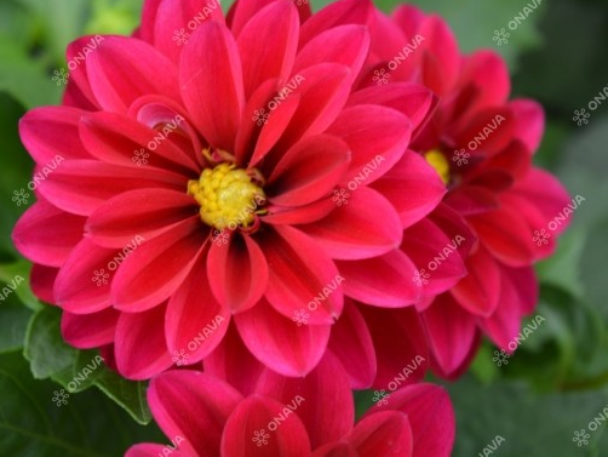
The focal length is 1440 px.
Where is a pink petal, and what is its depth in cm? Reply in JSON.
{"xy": [101, 183], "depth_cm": 33.3}
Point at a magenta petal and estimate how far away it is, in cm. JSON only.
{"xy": [212, 84], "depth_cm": 33.4}
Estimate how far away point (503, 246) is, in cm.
37.5
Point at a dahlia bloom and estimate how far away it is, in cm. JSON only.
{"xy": [224, 182], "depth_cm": 34.2}
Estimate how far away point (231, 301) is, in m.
0.322
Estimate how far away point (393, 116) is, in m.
0.321
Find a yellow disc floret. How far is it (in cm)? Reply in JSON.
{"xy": [227, 196], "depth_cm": 34.0}
